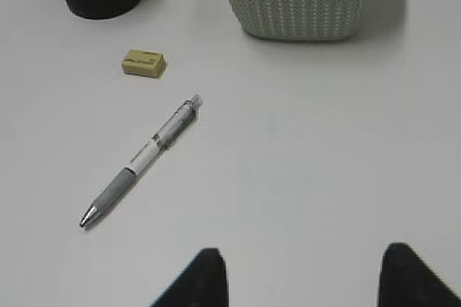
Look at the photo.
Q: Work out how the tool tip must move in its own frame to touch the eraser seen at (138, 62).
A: Left by 142 millimeters / down by 38 millimeters / forward by 392 millimeters
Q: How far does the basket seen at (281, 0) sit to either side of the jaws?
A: Left by 13 millimeters
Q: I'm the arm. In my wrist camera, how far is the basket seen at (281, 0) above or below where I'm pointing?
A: Up by 14 millimeters
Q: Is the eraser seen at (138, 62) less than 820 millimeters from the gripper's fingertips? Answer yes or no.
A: Yes
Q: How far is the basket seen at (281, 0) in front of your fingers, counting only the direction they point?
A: 397 millimeters
